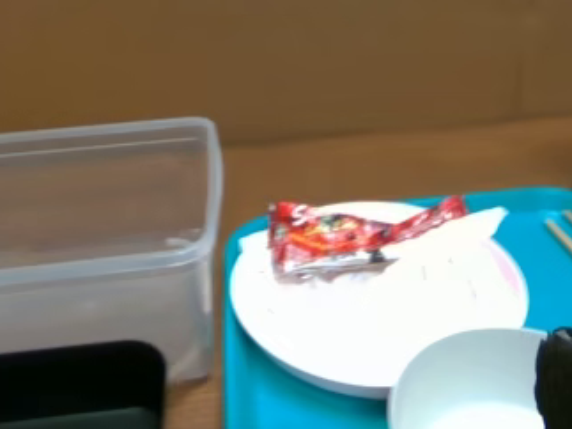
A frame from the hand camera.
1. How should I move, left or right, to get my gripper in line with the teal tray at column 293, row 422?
right
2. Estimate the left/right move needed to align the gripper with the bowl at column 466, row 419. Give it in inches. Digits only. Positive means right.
3.9
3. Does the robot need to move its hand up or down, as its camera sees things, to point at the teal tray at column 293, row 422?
down
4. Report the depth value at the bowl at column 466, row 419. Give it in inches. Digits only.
11.2
